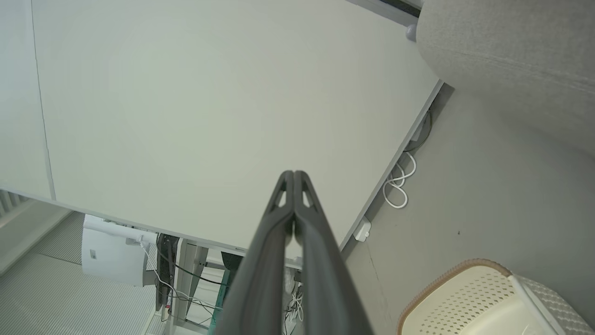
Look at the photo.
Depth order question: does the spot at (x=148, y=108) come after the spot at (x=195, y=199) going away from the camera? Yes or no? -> no
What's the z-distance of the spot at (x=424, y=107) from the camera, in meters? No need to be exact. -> 0.71 m
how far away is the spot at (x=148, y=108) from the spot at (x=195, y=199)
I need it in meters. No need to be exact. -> 0.36 m
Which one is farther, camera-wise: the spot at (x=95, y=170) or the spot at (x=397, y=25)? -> the spot at (x=95, y=170)
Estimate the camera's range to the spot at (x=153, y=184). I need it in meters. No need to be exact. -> 0.83 m
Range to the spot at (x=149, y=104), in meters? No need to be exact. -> 0.69 m
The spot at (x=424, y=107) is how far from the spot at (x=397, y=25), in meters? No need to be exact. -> 0.26 m
